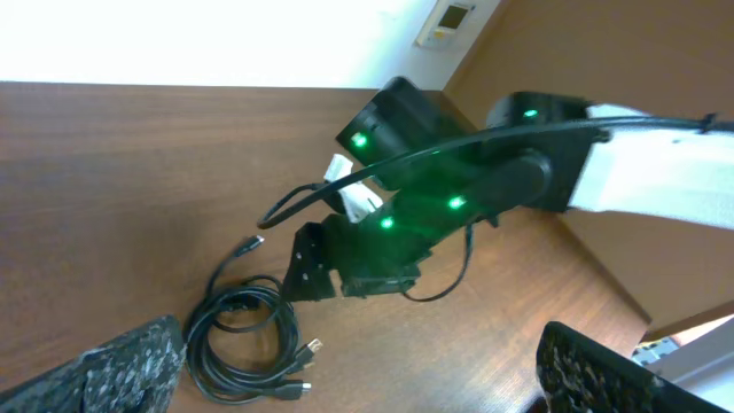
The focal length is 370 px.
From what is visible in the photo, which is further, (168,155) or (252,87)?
(252,87)

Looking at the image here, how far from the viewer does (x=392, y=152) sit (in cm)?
27.6

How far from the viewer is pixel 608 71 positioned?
825 mm

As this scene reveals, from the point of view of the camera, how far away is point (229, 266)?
477 millimetres

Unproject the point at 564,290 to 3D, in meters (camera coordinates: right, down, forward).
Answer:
(0.409, 0.174, 0.769)

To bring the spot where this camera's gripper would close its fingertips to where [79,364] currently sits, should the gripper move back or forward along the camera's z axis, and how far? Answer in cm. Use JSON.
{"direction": "back", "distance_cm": 3.1}

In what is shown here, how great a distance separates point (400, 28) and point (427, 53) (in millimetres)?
153

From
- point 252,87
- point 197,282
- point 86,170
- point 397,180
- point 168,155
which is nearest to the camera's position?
point 397,180

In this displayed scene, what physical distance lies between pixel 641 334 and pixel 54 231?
3.442 feet

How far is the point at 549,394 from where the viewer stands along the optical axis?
91mm

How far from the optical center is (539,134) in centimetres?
22.7

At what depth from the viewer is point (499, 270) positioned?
0.716m

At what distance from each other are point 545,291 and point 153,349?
30.68 inches

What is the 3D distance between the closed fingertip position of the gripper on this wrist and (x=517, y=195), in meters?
0.179

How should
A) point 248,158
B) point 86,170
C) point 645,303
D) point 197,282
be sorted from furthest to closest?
1. point 645,303
2. point 248,158
3. point 86,170
4. point 197,282

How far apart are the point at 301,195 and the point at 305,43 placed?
0.330m

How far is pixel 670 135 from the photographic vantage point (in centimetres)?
22.2

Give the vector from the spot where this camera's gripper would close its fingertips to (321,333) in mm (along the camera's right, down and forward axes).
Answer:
(-58, 127, 379)

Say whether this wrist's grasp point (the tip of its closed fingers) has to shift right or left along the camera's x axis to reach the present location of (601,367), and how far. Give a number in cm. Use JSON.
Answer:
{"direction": "right", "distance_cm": 4.7}

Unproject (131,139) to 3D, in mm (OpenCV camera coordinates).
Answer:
(-341, -98, 534)

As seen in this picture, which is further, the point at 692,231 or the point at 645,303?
the point at 645,303

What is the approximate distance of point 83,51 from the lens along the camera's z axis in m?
0.527

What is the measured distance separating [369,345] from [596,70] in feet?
2.614

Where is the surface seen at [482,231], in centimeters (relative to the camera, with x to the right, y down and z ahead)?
(23.7, 5.0, 77.2)

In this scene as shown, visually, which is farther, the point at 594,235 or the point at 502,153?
the point at 594,235

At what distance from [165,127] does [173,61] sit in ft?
0.407

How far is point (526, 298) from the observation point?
697mm
